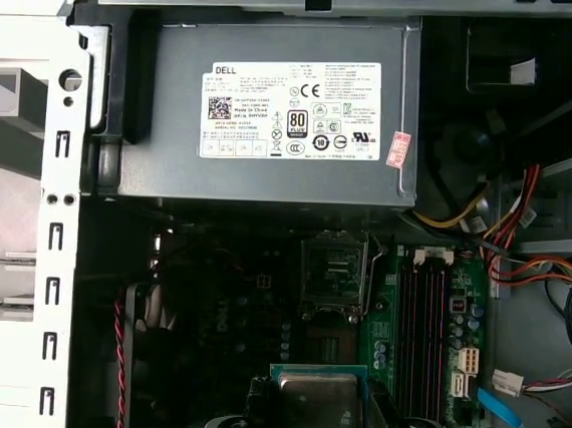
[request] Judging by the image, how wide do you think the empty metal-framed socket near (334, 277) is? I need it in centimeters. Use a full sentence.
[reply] The true width of the empty metal-framed socket near (334, 277) is 4.9 cm.
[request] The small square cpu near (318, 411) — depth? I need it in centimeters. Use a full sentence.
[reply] The small square cpu near (318, 411) has a depth from the camera of 15.1 cm.
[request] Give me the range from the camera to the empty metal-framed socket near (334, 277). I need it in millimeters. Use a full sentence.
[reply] The empty metal-framed socket near (334, 277) sits 308 mm from the camera.
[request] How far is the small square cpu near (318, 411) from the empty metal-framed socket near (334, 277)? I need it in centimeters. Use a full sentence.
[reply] From the small square cpu near (318, 411) to the empty metal-framed socket near (334, 277) it is 16.4 cm.
